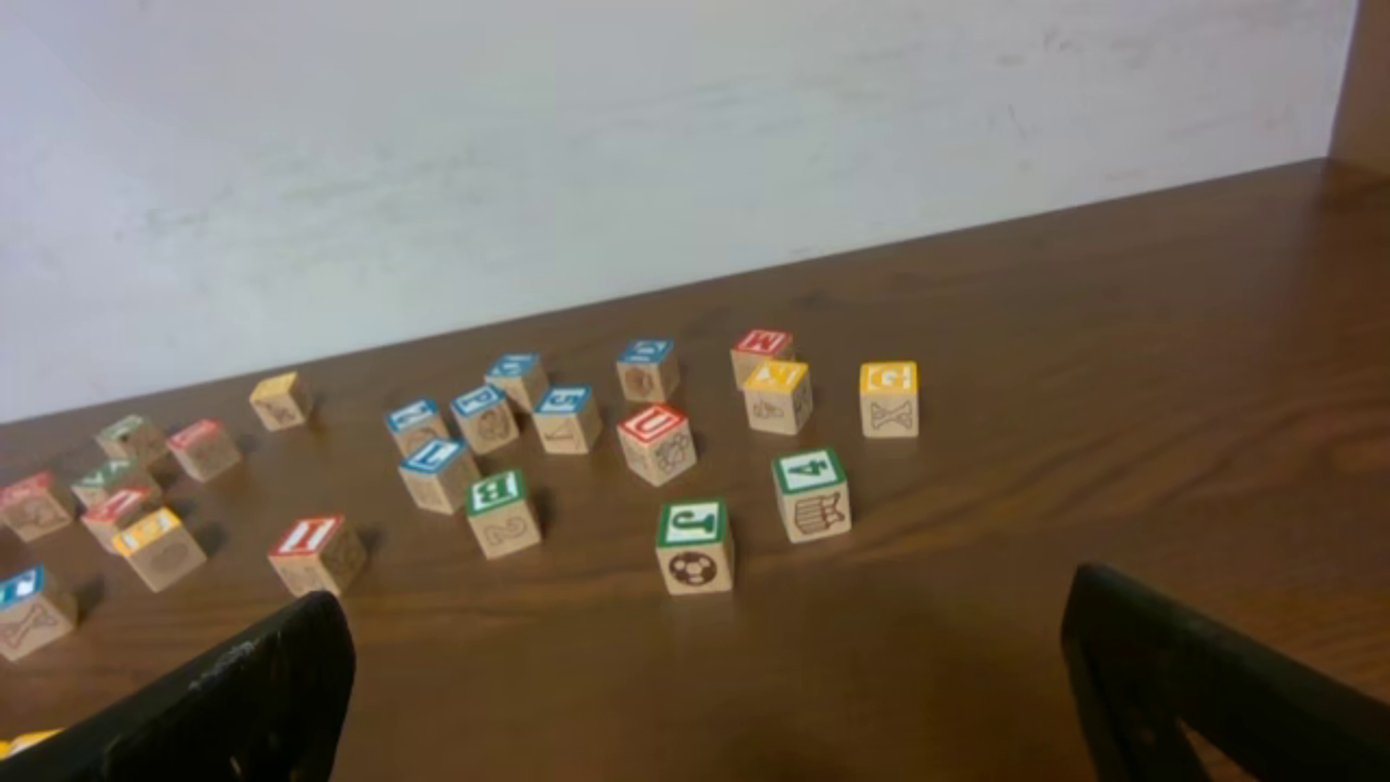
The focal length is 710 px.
From the viewpoint of this photo, the blue-lettered cube at (489, 431) is 17.7 inches away.
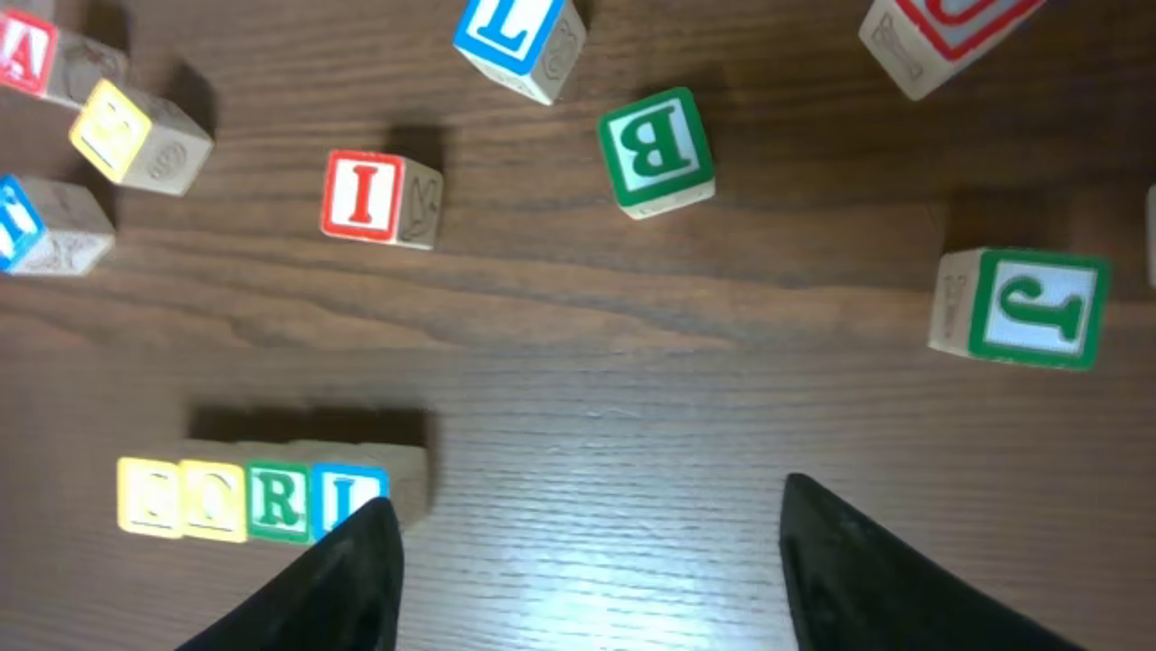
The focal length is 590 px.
From the viewpoint of this photo, the red-lettered cube at (383, 188) is 7.9 inches away.
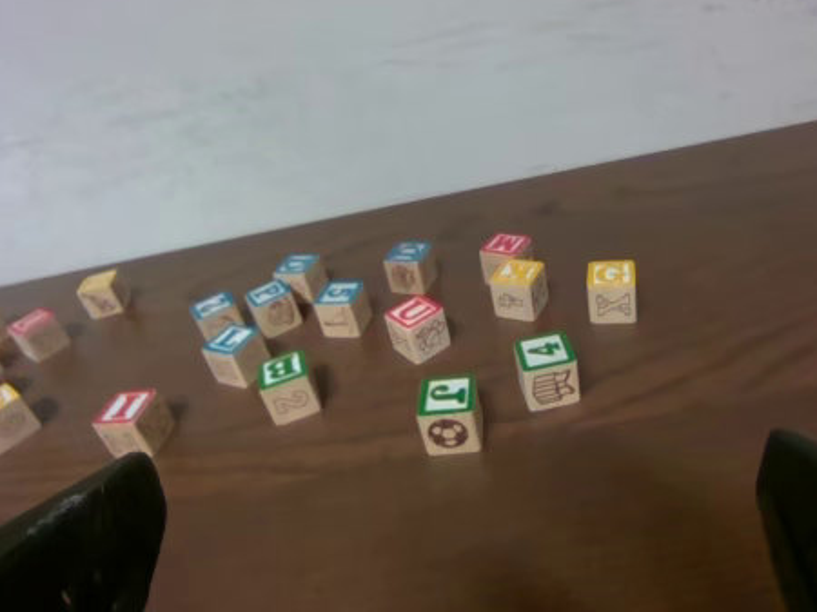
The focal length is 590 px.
From the viewpoint of this photo, the blue-lettered cube at (271, 300) is 17.4 inches away.
